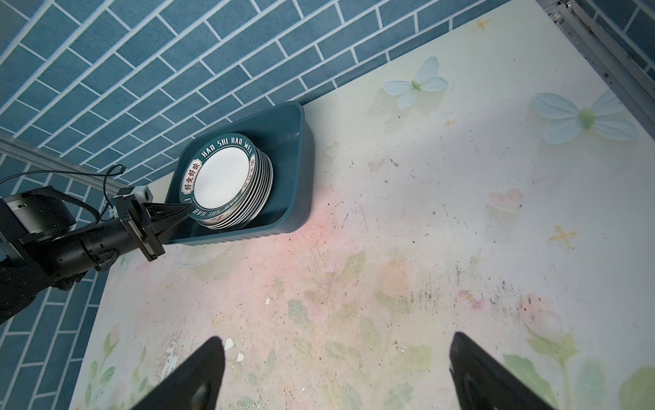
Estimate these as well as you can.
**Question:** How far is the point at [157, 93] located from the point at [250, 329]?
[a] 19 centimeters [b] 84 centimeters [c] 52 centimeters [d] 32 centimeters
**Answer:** [c] 52 centimeters

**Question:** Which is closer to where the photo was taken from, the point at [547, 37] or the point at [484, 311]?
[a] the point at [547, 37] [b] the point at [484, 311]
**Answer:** [b] the point at [484, 311]

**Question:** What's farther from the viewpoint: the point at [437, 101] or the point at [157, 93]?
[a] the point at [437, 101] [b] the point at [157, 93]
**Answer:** [b] the point at [157, 93]

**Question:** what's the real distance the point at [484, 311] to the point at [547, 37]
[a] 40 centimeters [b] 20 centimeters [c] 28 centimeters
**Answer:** [a] 40 centimeters

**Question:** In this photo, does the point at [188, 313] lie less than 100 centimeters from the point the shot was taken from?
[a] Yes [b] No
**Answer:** [a] Yes

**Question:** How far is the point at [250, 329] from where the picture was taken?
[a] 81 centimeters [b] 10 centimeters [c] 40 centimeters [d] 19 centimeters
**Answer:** [c] 40 centimeters

